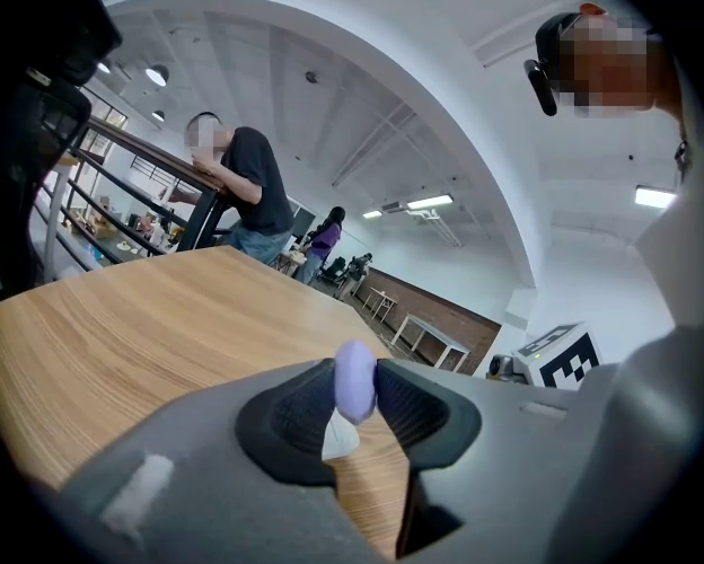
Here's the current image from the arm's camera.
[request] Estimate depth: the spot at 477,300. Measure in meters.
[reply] 2.929 m.
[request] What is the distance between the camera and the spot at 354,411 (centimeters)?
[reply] 8.5 cm.
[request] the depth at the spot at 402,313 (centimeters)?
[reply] 452.4 cm.
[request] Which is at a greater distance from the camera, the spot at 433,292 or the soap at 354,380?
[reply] The spot at 433,292.
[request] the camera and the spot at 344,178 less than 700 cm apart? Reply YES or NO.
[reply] YES.
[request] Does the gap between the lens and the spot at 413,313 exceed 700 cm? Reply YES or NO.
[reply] NO.
